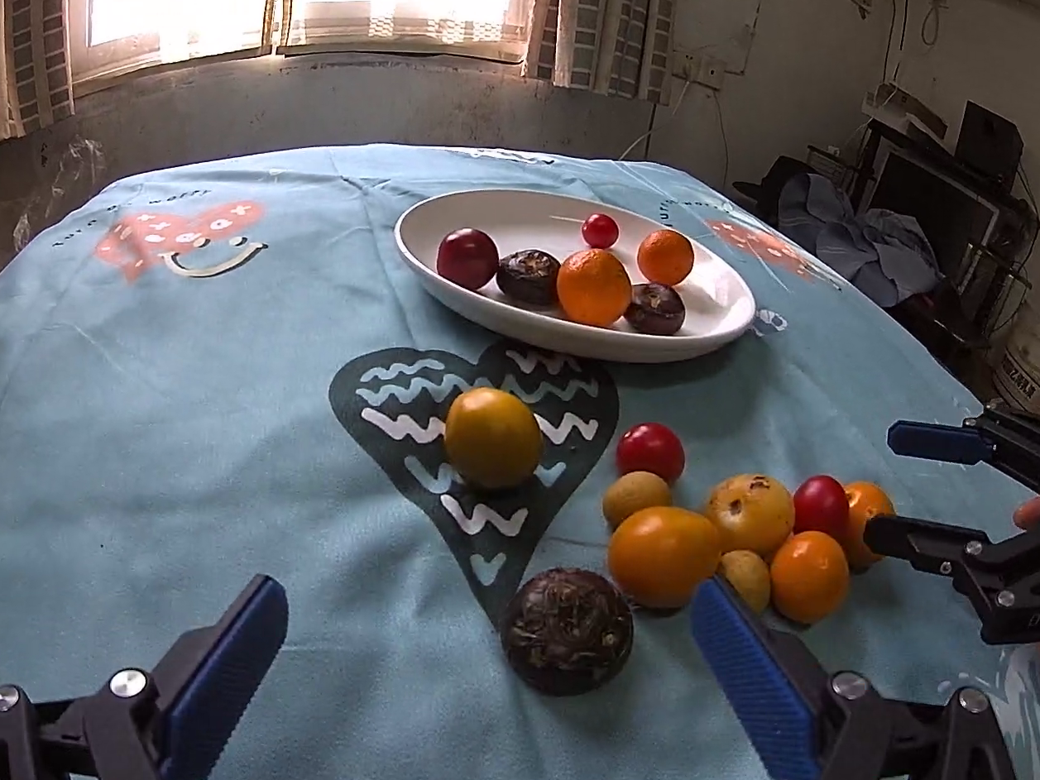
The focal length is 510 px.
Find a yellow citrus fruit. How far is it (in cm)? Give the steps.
Pixel: (494, 437)
Edge pixels: (493, 388), (493, 489)
Apparent size = 489 - 388 = 101 px
Physical size ≈ 3.9 cm
Depth = focal length × physical size / apparent size = 510 × 3.9 / 101 = 19.7 cm
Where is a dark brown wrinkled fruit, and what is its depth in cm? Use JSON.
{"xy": [567, 627], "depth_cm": 14.4}
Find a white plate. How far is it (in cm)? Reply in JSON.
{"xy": [517, 217], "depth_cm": 40.9}
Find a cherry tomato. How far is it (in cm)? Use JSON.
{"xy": [650, 448], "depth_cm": 20.6}
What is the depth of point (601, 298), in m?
0.278
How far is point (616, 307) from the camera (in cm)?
28.4
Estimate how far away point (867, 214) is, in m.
1.019
